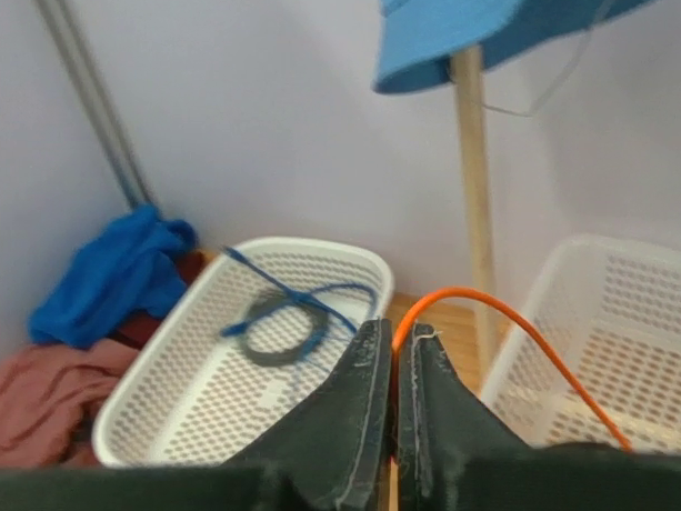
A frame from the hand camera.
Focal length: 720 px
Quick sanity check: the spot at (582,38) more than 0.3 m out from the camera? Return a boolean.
true
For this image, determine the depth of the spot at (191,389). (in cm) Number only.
86.1
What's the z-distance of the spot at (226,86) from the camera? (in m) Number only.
0.837
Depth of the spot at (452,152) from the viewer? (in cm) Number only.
74.5
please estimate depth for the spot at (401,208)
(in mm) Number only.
835
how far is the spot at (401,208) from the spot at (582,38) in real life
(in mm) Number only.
301
